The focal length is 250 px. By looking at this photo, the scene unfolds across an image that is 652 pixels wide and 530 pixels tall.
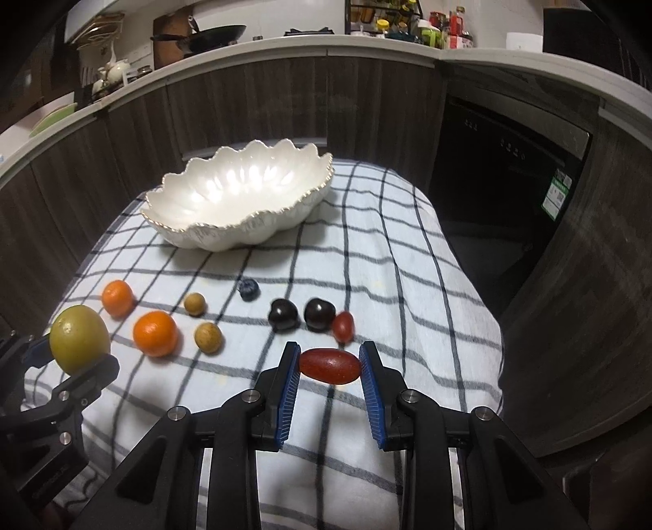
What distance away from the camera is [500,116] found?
0.377m

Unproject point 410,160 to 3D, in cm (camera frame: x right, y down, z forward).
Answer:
(30.1, -45.3, 83.7)

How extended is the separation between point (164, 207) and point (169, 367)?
0.253m

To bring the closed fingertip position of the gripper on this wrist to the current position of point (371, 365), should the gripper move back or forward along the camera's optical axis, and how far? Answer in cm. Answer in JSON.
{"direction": "back", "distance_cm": 3.6}

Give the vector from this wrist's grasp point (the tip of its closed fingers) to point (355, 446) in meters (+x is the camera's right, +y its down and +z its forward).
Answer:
(0.017, 0.079, 0.019)

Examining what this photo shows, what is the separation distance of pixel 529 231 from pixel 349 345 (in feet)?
1.409

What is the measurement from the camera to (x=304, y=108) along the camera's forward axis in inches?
27.57

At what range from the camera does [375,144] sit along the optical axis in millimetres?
801

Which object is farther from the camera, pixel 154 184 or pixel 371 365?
pixel 154 184

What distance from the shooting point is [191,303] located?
0.221 metres

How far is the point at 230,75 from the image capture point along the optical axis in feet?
1.911

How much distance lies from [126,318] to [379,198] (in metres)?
0.393

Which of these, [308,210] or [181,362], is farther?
[308,210]

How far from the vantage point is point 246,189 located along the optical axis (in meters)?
0.400

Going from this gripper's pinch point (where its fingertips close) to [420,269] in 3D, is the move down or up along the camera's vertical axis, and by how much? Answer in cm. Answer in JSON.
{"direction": "up", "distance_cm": 4.9}

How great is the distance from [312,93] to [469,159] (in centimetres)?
53.5

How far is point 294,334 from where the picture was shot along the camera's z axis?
21.8 cm

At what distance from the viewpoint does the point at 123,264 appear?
0.282 meters

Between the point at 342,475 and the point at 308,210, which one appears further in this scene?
the point at 308,210

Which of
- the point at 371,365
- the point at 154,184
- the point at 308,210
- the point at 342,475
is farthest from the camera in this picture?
the point at 154,184

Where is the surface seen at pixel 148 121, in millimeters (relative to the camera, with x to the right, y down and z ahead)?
(-720, -634, 644)

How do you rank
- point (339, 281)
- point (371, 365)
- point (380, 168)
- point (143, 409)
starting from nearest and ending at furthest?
point (371, 365), point (143, 409), point (339, 281), point (380, 168)

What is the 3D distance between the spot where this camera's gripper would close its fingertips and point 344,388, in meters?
0.070

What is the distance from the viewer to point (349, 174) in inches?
17.20

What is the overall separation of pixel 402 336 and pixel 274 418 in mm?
156

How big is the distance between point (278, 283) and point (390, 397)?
0.673 feet

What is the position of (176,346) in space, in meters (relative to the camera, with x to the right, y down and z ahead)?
(-0.147, 0.063, 0.203)
